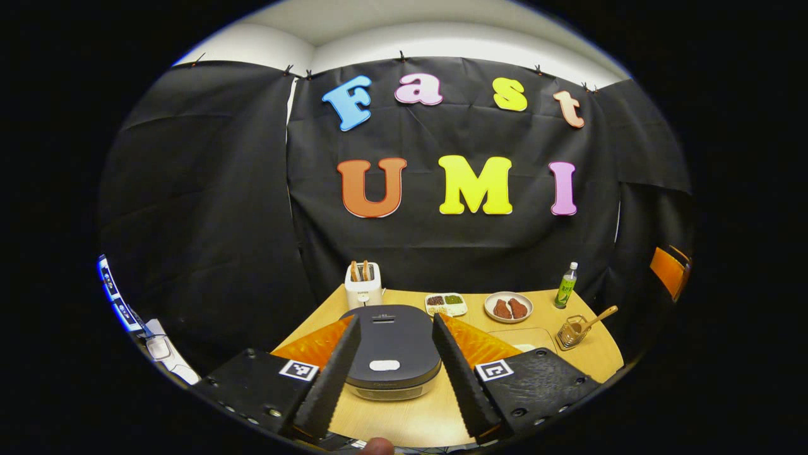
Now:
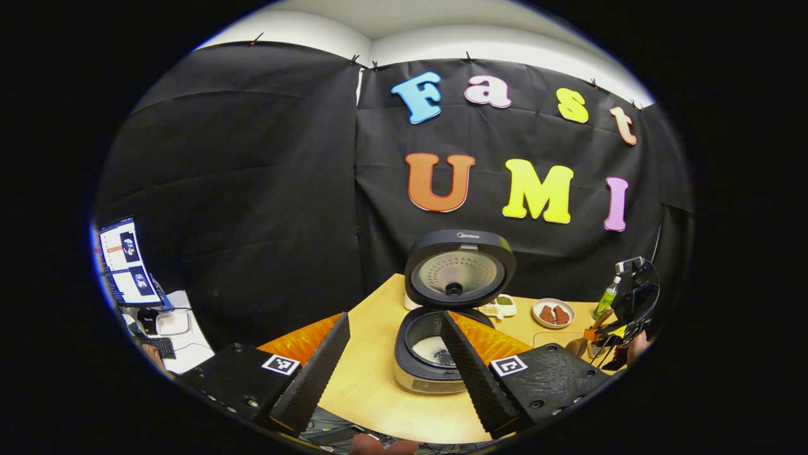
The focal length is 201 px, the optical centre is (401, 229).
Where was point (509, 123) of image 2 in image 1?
[441, 120]
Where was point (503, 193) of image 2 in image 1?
[438, 191]
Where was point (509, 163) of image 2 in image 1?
[441, 160]
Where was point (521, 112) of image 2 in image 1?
[453, 107]
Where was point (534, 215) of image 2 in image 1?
[473, 209]
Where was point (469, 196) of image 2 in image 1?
[404, 198]
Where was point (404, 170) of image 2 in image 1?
[337, 180]
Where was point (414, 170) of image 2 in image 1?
[346, 178]
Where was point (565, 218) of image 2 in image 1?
[507, 209]
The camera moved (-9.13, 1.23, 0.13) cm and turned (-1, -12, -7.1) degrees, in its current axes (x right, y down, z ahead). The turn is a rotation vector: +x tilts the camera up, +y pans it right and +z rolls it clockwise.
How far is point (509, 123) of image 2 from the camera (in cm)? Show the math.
In image 1: (441, 120)
Lens distortion: too large to triangulate
Depth by eye ≈ 68.2 cm
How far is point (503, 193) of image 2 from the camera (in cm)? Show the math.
In image 1: (438, 191)
Lens distortion: too large to triangulate
Depth by eye ≈ 77.3 cm
